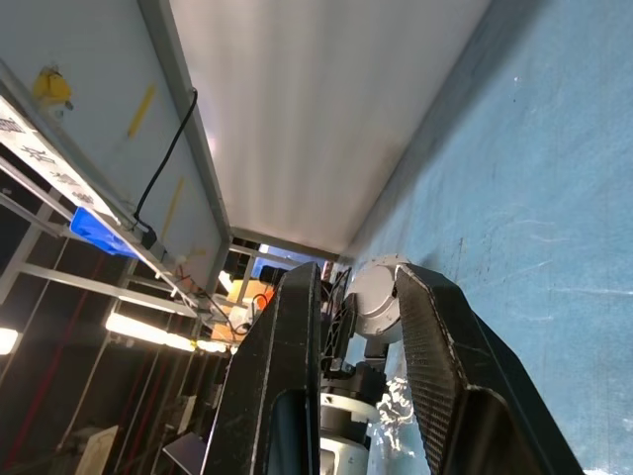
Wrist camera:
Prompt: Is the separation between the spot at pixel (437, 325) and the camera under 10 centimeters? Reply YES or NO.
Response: YES

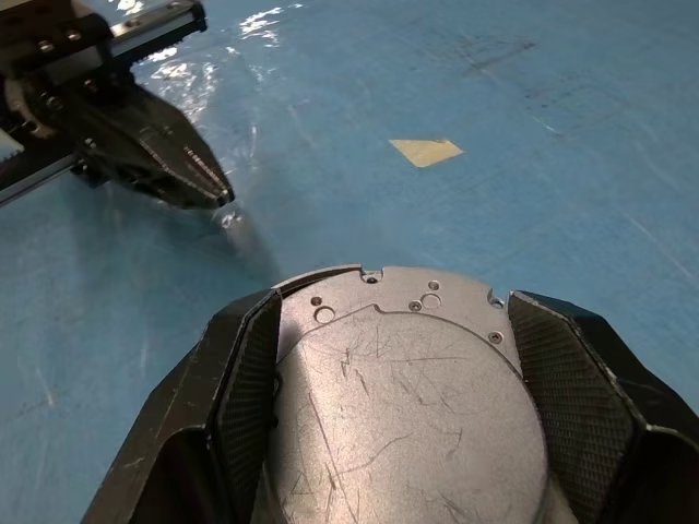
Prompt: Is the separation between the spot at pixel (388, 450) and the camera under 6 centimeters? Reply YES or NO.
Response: NO

